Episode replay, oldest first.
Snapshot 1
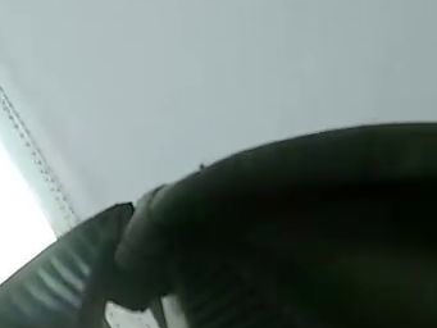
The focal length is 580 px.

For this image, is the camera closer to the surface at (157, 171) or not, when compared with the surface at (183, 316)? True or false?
False
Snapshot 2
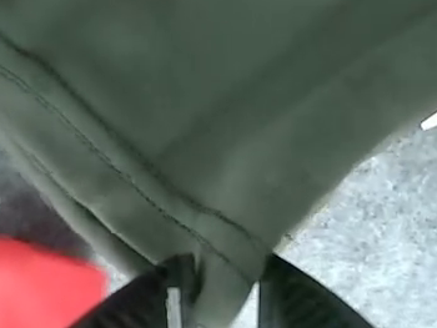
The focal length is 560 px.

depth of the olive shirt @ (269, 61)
Approximately 0.145 metres
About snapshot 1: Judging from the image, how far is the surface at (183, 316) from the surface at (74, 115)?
Approximately 0.589 metres
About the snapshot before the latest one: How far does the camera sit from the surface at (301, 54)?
Approximately 0.590 metres
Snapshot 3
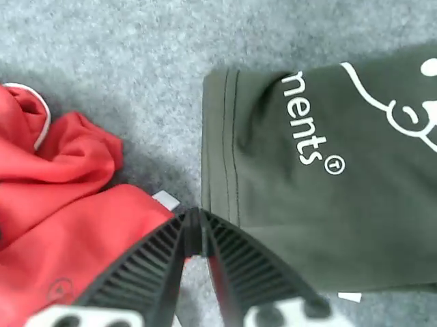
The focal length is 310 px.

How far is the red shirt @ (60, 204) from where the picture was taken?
Approximately 0.163 metres
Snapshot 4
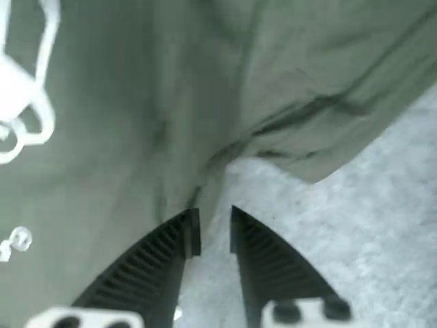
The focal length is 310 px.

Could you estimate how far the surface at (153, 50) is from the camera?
Approximately 0.144 metres
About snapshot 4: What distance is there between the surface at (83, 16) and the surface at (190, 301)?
Approximately 0.167 metres
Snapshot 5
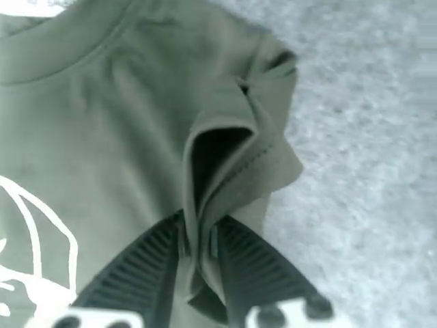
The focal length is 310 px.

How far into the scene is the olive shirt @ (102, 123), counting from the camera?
Approximately 0.150 metres
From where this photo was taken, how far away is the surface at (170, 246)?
Approximately 0.106 metres
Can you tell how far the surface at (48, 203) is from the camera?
Approximately 0.165 metres
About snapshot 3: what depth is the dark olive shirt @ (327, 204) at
Approximately 0.200 metres
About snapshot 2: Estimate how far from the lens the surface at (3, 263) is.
Approximately 0.136 metres
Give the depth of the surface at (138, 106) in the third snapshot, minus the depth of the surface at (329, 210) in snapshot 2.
0.031 metres
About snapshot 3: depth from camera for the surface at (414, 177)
Approximately 0.191 metres
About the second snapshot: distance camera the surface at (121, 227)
Approximately 0.148 metres
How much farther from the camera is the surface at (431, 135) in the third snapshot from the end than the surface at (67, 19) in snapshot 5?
0.047 metres
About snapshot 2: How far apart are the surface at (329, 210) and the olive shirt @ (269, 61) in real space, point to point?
Approximately 0.061 metres
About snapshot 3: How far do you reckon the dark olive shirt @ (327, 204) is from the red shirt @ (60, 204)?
Approximately 0.158 metres
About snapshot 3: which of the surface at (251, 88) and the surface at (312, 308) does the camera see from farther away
The surface at (251, 88)
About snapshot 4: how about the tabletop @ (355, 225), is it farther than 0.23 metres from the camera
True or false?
False
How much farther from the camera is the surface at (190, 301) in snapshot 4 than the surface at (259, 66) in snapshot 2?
0.048 metres
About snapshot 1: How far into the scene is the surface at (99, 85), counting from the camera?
Approximately 0.647 metres
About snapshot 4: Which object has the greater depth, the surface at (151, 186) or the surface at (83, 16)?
The surface at (151, 186)
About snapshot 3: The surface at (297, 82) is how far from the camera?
Approximately 0.197 metres
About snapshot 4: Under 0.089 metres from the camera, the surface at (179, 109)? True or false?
False
